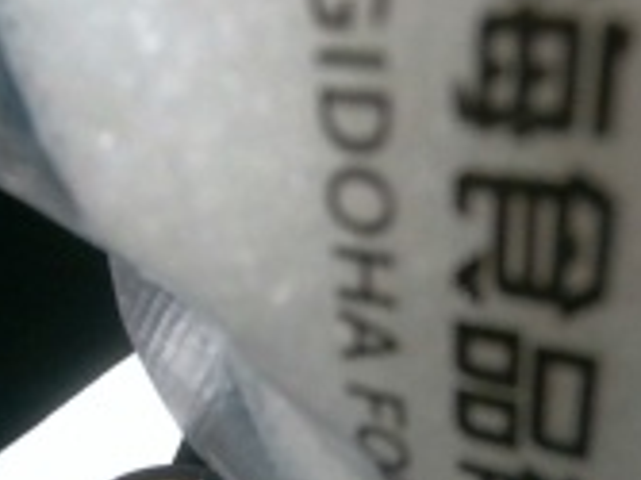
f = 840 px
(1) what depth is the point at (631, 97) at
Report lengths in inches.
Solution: roughly 1.4in
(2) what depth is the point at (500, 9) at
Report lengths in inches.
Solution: roughly 1.5in
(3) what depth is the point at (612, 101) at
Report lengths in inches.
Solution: roughly 1.4in
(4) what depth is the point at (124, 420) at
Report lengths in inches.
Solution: roughly 15.2in
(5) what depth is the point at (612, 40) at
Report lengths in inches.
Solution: roughly 1.4in
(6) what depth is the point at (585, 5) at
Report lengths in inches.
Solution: roughly 1.4in
